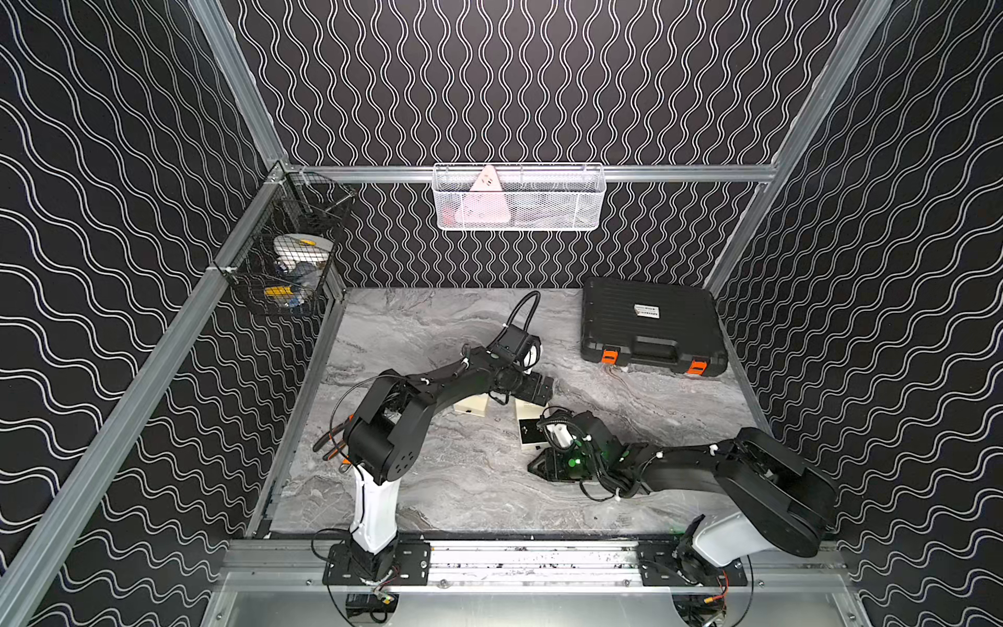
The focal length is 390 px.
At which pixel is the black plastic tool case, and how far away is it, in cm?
(624, 323), 106.5 cm
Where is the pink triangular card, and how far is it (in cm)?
(487, 203), 87.8 cm
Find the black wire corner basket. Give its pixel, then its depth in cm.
(280, 261), 84.5 cm
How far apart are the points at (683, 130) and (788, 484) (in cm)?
77.6
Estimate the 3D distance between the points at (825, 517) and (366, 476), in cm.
57.1
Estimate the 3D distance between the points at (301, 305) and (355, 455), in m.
0.424
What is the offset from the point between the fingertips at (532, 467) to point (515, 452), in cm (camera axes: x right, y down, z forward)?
-3.6, -2.3, 3.4
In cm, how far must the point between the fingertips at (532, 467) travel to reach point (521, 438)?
6.8
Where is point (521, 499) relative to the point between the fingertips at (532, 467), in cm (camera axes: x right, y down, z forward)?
-2.6, 5.8, -2.7
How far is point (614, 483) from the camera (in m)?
0.671
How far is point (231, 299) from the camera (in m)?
0.790
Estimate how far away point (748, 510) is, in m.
0.463
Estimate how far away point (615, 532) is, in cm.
80.3
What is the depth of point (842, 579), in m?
0.745
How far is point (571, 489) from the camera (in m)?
0.857
